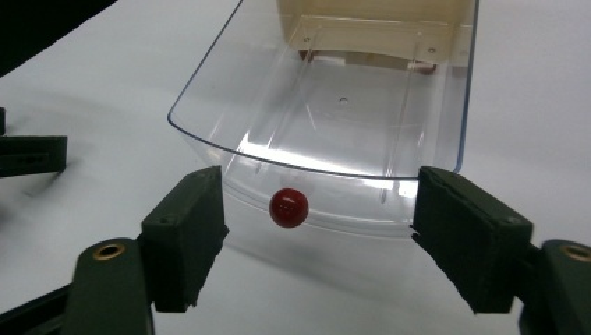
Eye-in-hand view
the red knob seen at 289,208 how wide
0.6 inches

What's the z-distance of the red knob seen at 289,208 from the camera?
4.9 inches

